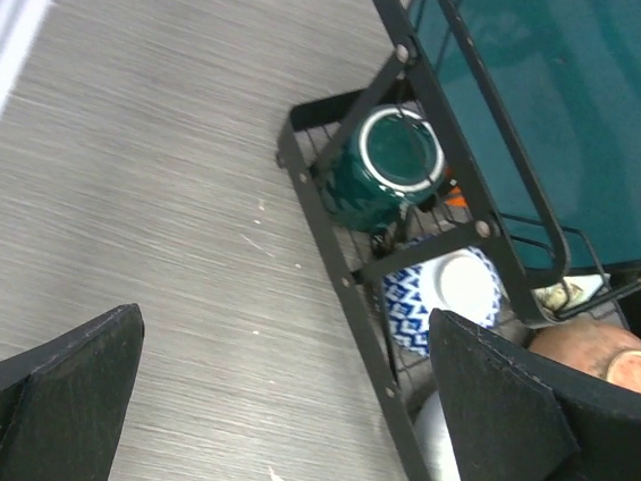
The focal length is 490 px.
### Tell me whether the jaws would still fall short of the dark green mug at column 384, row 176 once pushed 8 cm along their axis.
Yes.

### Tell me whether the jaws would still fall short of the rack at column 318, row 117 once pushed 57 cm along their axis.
No.

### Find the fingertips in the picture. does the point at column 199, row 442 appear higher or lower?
Lower.

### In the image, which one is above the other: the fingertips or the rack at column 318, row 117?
The rack at column 318, row 117.

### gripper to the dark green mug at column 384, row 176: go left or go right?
right

